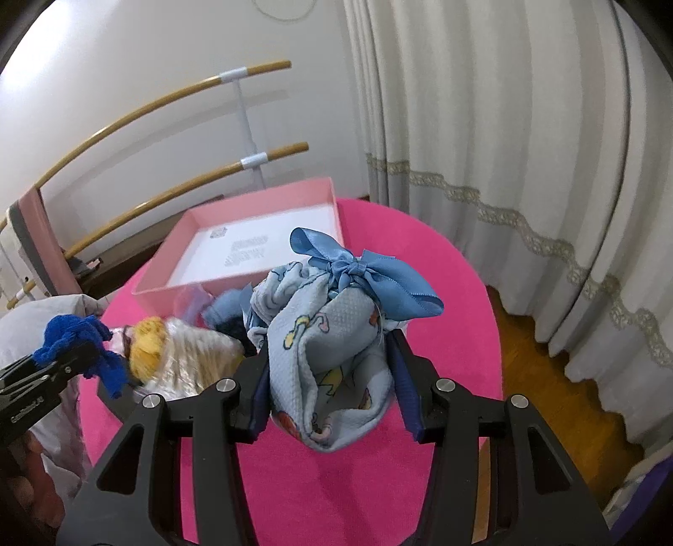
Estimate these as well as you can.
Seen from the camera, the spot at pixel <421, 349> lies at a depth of twenty-two centimetres.
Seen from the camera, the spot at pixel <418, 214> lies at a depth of one hundred forty-one centimetres.
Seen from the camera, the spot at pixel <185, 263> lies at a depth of thirty-nine centimetres.
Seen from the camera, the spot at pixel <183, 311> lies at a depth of twenty-four centimetres.
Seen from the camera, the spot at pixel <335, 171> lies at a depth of one hundred eighty-three centimetres.
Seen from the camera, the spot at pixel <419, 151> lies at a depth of one hundred seventeen centimetres.
